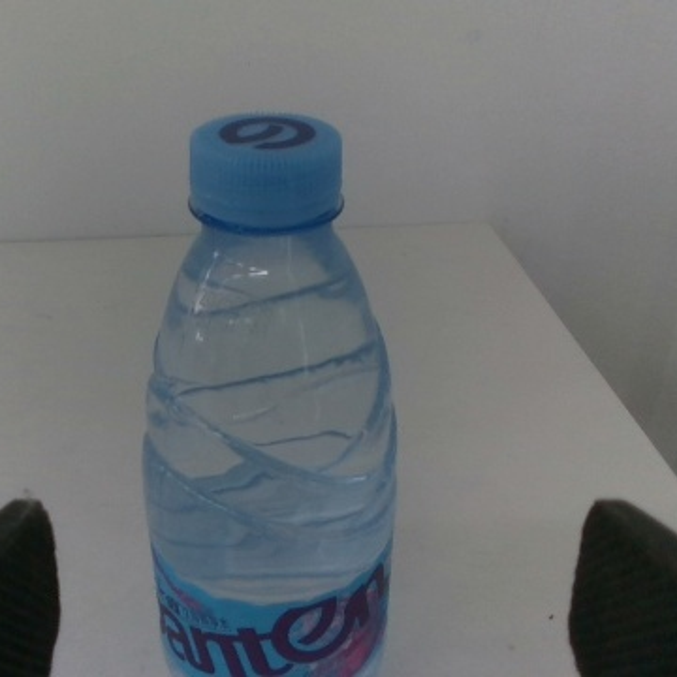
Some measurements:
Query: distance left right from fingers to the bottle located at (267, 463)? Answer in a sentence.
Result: The side offset from the fingertips to the bottle located at (267, 463) works out to 0.3 inches to the left.
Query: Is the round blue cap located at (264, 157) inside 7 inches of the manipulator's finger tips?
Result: Yep
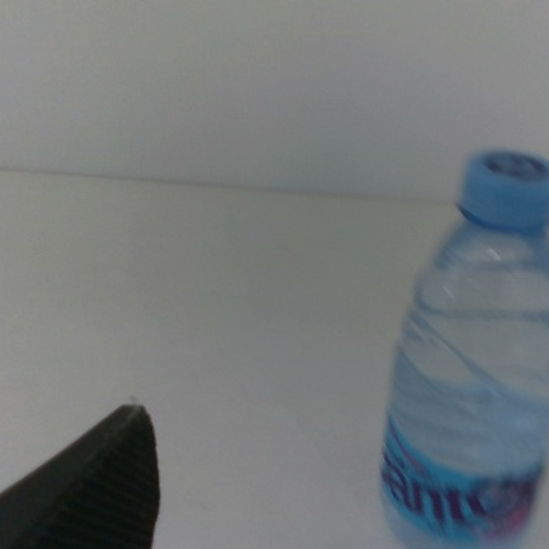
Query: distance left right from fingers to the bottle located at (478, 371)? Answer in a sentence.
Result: The side offset from the fingertips to the bottle located at (478, 371) works out to 1.7 inches to the right.
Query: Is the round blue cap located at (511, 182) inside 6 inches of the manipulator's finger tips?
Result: Yep
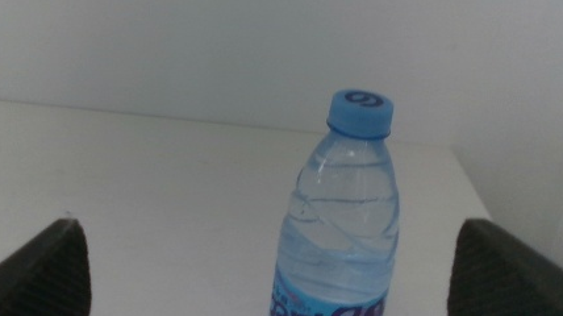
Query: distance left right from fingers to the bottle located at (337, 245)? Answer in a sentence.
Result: The side offset from the fingertips to the bottle located at (337, 245) works out to 1.7 inches to the right.
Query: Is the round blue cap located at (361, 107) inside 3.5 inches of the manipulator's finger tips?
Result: Nope
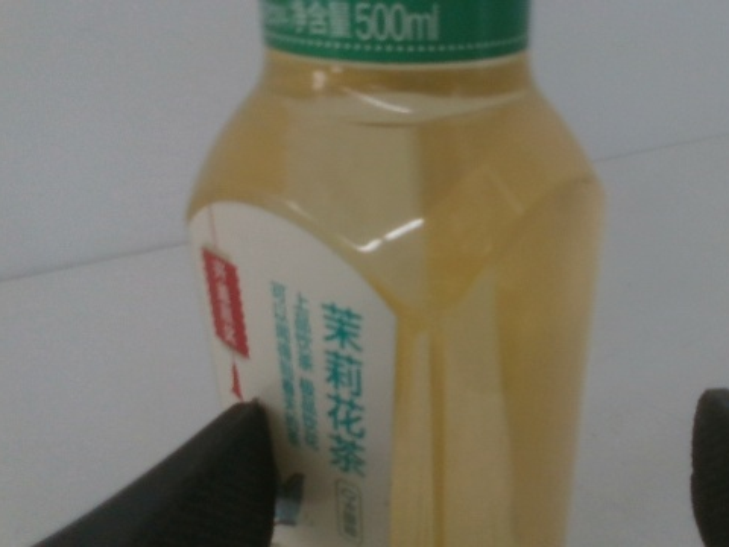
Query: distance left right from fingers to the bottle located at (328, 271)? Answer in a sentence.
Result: The side offset from the fingertips to the bottle located at (328, 271) works out to 2.1 inches to the left.
